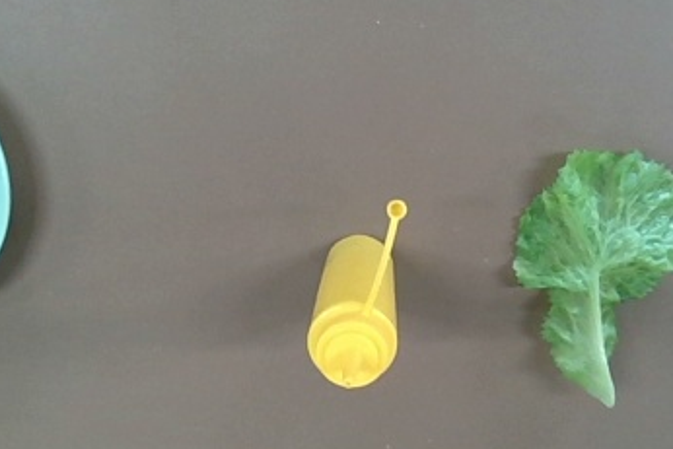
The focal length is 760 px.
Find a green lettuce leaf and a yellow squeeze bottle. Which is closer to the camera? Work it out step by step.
Green lettuce leaf: at (613, 224), depth ≈ 50.1 cm
Yellow squeeze bottle: at (354, 337), depth ≈ 38.8 cm
Compare the depths: 38.8 < 50.1
Closer to the camera: yellow squeeze bottle
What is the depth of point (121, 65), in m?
0.502
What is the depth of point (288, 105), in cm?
50.5
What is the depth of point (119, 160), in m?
0.521
